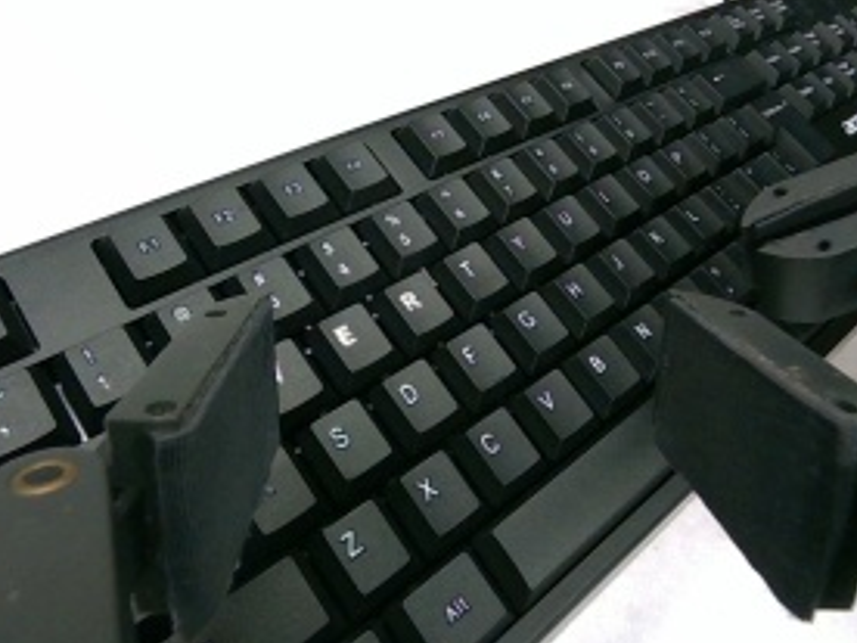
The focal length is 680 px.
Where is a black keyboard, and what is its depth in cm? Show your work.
Position in the image: (464, 243)
Opposite edges: (380, 123), (555, 618)
Apparent size = sqrt((555 - 380)**2 + (618 - 123)**2) = 525 px
Actual size ~ 13.2 cm
Distance = focal length * actual size / apparent size = 680 * 13.2 / 525 = 17.1 cm
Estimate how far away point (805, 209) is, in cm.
15.0
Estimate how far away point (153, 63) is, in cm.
20.7
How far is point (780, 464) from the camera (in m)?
0.075
